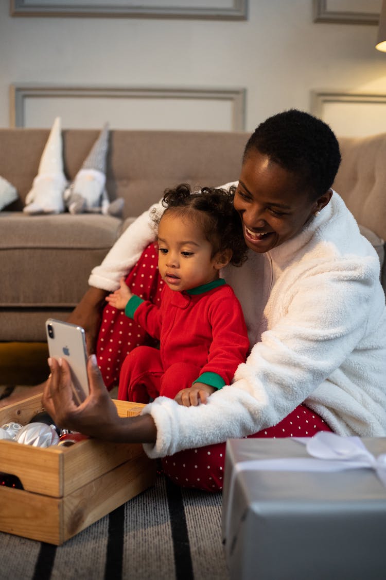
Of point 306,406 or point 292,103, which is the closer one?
point 306,406

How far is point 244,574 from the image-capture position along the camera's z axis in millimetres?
668

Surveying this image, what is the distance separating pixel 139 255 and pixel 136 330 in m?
0.18

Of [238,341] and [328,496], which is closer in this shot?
[328,496]

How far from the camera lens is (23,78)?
302cm

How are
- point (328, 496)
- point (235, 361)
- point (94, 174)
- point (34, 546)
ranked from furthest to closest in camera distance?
1. point (94, 174)
2. point (235, 361)
3. point (34, 546)
4. point (328, 496)

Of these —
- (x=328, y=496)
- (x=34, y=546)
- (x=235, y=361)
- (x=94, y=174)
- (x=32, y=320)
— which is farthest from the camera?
(x=94, y=174)

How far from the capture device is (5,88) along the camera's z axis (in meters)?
3.03

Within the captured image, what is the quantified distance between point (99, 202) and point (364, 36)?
68.2 inches

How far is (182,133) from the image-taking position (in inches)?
89.7

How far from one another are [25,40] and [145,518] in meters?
2.65

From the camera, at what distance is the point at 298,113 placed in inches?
40.4

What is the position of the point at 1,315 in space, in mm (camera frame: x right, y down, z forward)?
(-531, 71, 1697)

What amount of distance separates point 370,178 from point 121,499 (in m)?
1.29

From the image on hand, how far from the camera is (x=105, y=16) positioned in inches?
116

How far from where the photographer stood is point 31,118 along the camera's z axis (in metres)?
3.06

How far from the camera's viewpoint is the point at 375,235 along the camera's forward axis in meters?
1.68

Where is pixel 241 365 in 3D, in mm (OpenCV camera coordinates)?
(80, 123, 1004)

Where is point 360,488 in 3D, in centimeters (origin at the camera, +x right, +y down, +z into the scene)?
(19, 22, 69)

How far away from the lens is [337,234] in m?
1.11

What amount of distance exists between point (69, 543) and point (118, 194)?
5.22ft

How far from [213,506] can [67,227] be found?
0.98 m
